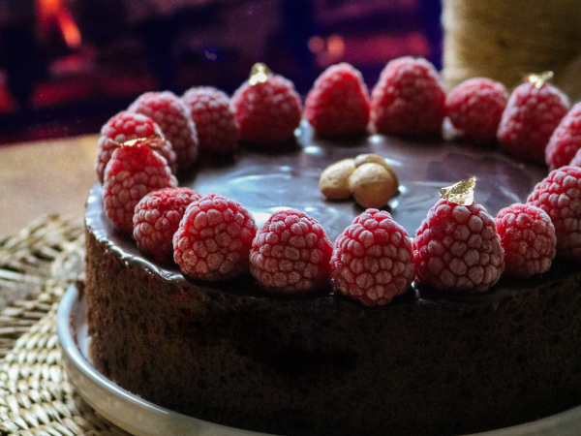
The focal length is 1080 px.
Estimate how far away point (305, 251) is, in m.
0.279
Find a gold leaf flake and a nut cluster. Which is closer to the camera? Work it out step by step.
Gold leaf flake: at (460, 192), depth: about 27.9 cm
Nut cluster: at (360, 180), depth: about 33.2 cm
Compare the depths: 27.9 < 33.2
Closer to the camera: gold leaf flake
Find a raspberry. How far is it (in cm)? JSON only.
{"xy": [373, 259], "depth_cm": 27.3}
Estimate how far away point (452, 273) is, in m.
0.278
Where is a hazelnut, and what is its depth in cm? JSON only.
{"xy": [372, 185], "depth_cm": 33.0}
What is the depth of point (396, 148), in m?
0.378
